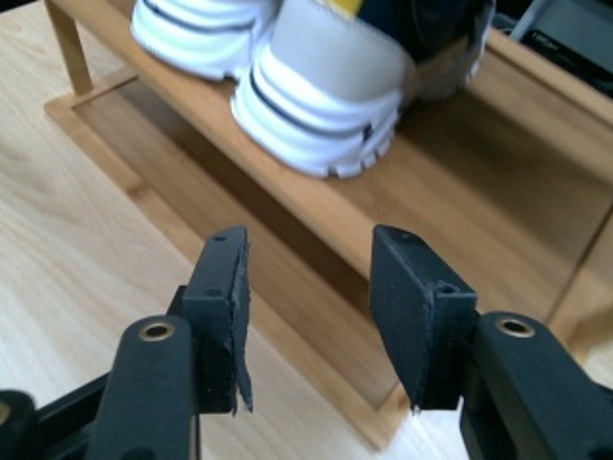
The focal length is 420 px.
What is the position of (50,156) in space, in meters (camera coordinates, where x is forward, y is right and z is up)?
(0.398, -0.257, 0.074)

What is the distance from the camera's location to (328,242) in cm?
19.9

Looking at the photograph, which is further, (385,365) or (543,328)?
(385,365)

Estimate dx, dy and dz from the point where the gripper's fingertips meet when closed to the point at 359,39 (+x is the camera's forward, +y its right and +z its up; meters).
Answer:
(0.062, 0.021, 0.088)

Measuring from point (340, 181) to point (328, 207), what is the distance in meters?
0.021

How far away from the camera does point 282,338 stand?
1.143 ft

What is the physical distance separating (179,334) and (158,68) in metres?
0.198

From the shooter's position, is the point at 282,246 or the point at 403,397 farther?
the point at 282,246

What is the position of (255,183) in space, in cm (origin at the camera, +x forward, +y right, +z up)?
(42.9, -5.3, 4.9)

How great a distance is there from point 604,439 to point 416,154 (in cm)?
20.1

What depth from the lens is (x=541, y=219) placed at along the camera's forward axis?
0.233 m

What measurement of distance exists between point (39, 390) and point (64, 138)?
0.249 m

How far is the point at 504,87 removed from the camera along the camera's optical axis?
288mm

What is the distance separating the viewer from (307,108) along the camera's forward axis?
189mm

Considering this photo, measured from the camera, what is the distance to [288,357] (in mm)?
344

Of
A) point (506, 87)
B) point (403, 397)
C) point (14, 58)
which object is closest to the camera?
point (506, 87)

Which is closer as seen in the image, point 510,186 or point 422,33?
point 422,33

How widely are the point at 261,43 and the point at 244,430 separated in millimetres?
273

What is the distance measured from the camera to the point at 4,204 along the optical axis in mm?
363

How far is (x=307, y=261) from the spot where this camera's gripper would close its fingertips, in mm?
284

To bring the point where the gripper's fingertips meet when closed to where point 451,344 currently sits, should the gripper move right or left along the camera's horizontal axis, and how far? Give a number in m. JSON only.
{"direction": "right", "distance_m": 0.026}

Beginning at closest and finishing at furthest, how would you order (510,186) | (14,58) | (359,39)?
1. (359,39)
2. (510,186)
3. (14,58)

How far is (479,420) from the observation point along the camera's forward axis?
0.237 feet

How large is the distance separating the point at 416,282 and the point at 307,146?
0.428ft

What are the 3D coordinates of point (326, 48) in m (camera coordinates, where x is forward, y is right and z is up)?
(0.179, 0.008, 0.077)

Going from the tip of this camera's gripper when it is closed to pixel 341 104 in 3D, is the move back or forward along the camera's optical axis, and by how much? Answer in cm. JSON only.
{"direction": "forward", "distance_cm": 7.7}

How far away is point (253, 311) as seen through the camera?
0.356 metres
